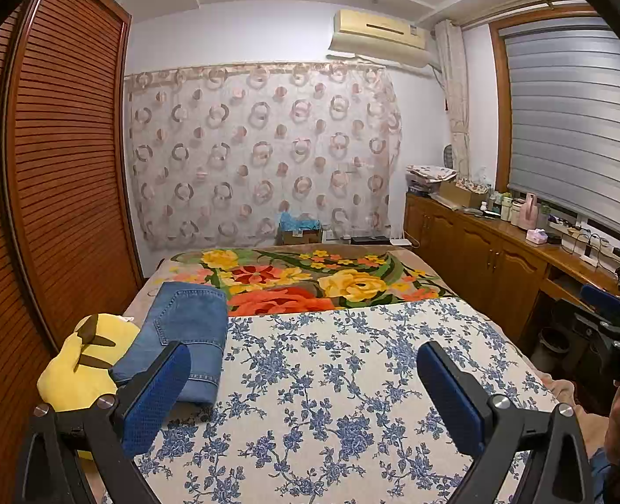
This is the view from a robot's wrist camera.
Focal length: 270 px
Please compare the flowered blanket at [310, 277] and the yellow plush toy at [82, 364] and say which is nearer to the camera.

The yellow plush toy.

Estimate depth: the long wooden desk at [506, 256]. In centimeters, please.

124.9 centimeters.

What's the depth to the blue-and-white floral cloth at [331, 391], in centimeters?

33.9 centimeters.

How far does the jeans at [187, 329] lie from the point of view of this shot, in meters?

0.378 meters.

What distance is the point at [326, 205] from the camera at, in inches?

87.0 inches.

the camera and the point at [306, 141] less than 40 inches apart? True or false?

False.

